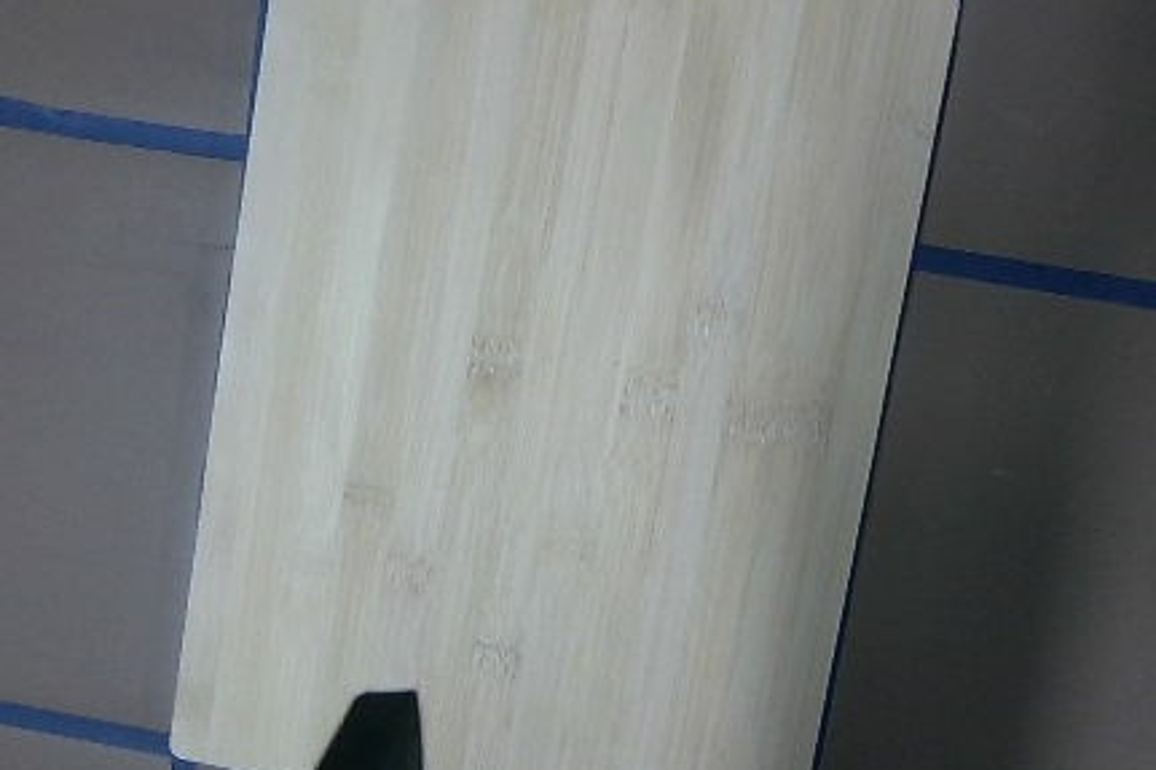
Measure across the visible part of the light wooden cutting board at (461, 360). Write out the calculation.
Actual size ≈ 24.4 cm
Edge pixels: (226, 319), (875, 434)
Size in pixels = √((875 - 226)² + (434 - 319)²) = 659 px
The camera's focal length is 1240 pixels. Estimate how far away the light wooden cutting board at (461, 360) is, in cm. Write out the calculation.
Distance from the camera = focal length · actual size / size in pixels = 1240 · 24.4 / 659 = 45.9 cm
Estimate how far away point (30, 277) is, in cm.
47.2
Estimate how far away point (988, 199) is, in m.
0.45
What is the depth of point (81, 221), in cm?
46.9
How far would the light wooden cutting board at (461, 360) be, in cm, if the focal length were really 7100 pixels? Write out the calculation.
Distance from the camera = focal length · actual size / size in pixels = 7100 · 24.4 / 659 = 262.9 cm
